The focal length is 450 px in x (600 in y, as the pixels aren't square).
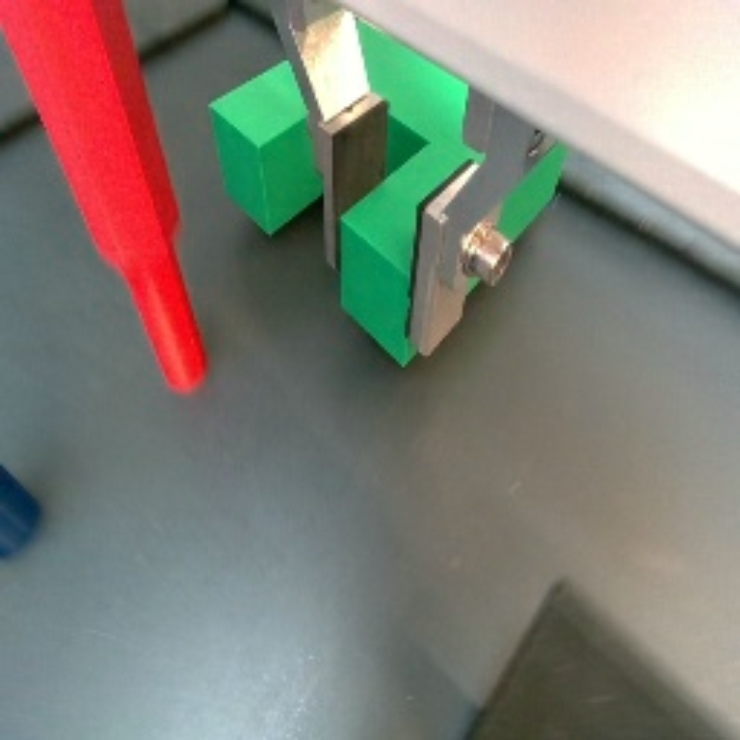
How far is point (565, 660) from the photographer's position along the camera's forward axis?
9.1cm

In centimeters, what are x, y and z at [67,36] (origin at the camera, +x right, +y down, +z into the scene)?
(-5.5, -4.8, 8.4)

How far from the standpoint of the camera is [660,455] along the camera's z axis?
0.152 meters

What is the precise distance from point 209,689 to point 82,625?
0.038m

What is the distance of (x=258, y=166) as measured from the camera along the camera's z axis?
0.171 meters

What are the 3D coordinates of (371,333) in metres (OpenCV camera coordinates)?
(0.004, -0.011, 0.163)

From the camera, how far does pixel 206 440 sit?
148mm

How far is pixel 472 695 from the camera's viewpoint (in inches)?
4.61

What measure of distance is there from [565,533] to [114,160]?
0.471 ft

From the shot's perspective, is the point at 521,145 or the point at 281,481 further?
the point at 281,481

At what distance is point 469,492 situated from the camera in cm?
14.3

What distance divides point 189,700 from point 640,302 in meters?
0.193

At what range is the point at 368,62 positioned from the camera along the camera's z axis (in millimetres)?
195

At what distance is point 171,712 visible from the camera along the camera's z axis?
0.369 feet

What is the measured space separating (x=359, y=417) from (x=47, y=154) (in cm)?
18.5

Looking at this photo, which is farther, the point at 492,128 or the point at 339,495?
the point at 339,495

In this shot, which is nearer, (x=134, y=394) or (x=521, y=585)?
(x=521, y=585)

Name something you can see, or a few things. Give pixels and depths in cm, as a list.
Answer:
- red peg [122,183]: 10.4 cm
